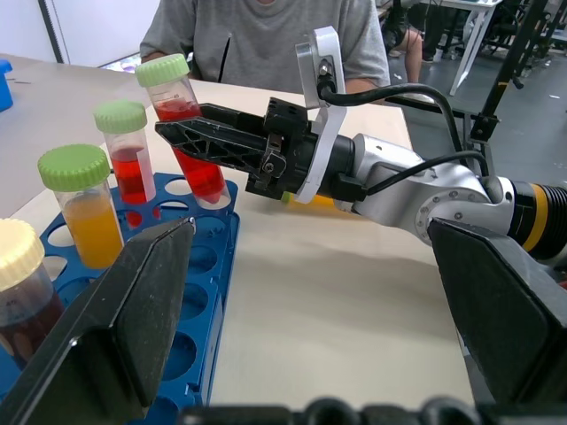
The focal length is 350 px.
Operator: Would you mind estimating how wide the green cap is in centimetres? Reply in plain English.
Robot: Edge to edge, the green cap spans 3.3 cm.
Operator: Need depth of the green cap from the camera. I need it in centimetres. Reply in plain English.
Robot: The camera is separated from the green cap by 23.8 cm.
